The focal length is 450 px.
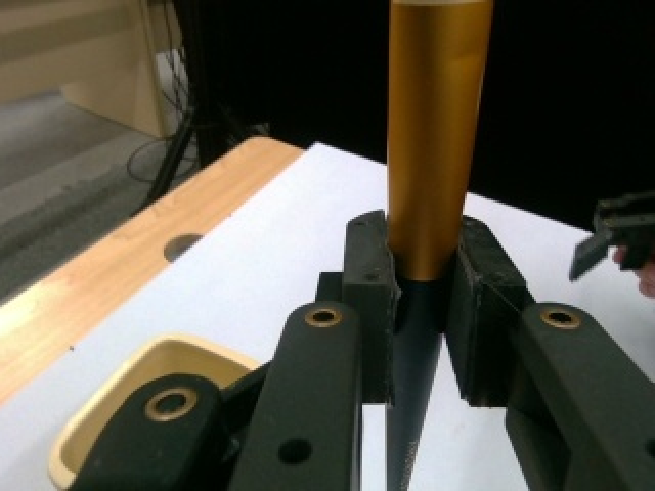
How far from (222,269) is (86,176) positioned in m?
1.51

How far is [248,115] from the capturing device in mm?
1560

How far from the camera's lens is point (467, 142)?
0.247ft

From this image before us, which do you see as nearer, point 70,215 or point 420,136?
point 420,136

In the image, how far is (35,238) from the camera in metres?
1.45

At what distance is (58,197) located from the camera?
63.35 inches

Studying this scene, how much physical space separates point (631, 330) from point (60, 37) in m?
1.71

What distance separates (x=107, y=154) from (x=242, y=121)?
24.20 inches

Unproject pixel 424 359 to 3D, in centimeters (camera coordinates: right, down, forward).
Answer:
(2.2, 2.6, 10.0)

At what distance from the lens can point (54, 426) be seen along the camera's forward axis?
0.32 m

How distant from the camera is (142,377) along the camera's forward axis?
0.24 meters

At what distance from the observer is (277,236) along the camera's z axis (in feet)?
1.57

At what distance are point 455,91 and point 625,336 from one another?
0.44m

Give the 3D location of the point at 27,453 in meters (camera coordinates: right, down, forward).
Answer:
(-0.194, 0.135, 0.306)

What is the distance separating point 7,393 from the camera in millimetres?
358

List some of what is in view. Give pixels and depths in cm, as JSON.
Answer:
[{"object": "makeup brush", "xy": [430, 185], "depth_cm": 7.8}]

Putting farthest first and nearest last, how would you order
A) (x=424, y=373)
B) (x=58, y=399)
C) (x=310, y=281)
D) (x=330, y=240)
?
1. (x=330, y=240)
2. (x=310, y=281)
3. (x=58, y=399)
4. (x=424, y=373)

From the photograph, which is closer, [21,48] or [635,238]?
[635,238]
